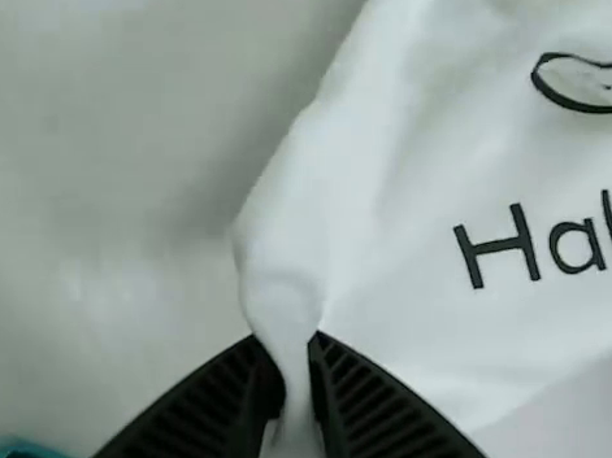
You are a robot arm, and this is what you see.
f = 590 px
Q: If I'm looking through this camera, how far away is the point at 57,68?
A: Around 0.171 m.
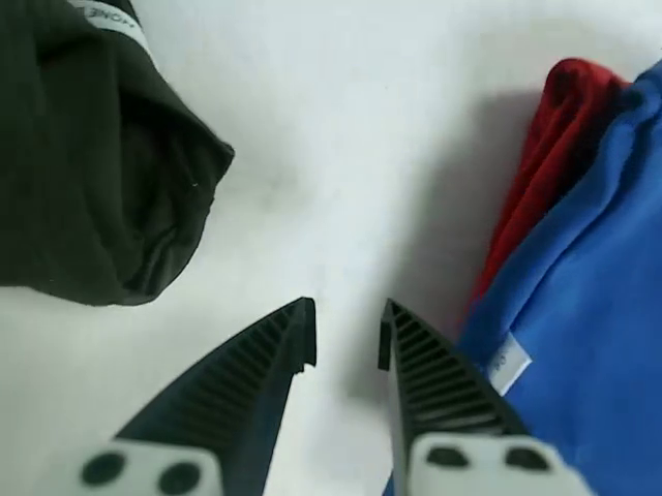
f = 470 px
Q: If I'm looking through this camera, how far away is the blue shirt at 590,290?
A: Around 0.133 m.
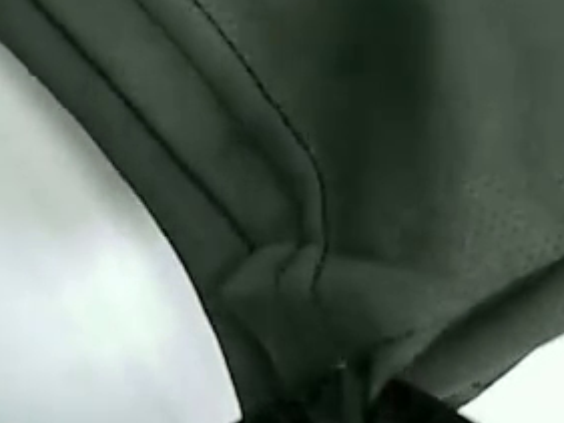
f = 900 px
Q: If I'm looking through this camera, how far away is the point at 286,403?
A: Around 0.124 m.
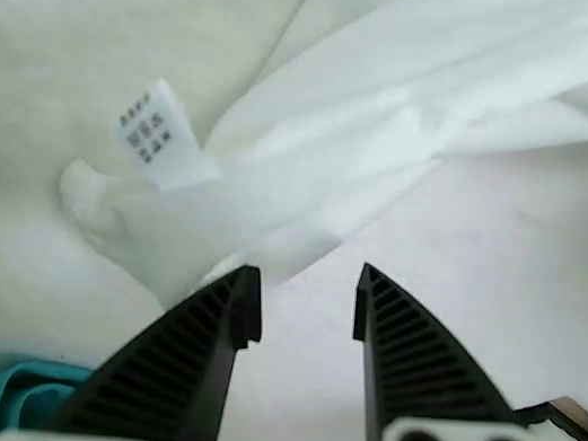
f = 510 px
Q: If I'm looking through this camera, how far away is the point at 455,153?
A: Around 0.143 m.
